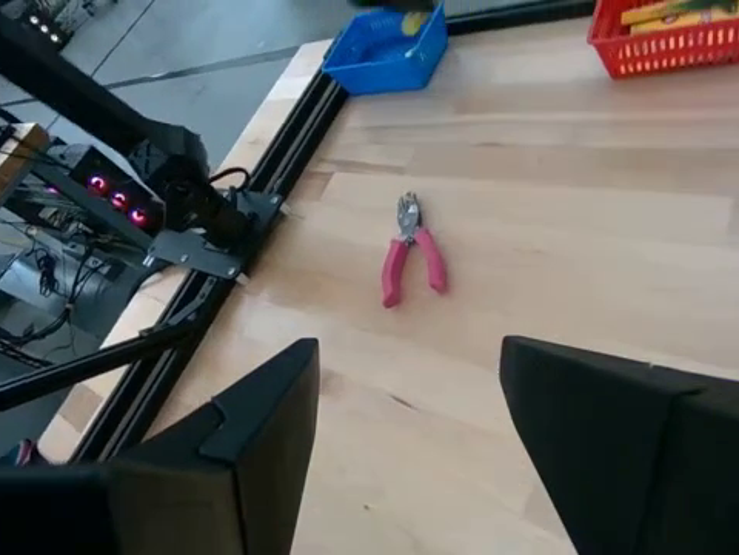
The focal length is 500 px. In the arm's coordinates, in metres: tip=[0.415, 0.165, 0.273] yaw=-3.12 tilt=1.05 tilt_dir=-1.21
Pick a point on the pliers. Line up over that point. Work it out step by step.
Pliers: pixel (417, 233)
Going straight down, the gripper lands at: (617, 528)
Offset right in the image ≈ -0.115 m
Offset up in the image ≈ 0.273 m
Image right, in the arm's axes = (cos(yaw), sin(yaw)) = (cos(-3.12), sin(-3.12)) = (-1.000, -0.022)
Image up, in the arm's axes = (-sin(yaw), cos(yaw)) = (0.022, -1.000)
Move = offset right * image right + offset up * image up = -0.115 * (-1.000, -0.022) + 0.273 * (0.022, -1.000) = (0.121, -0.270) m
Target = tip + move = (0.415, 0.165) + (0.121, -0.270) = (0.536, -0.105) m
Length of the move = sqrt(0.121^2 + (-0.270)^2) = 0.296 m
Lined up to begin with (within 0.02 m)? 0.296 >= 0.02, so no
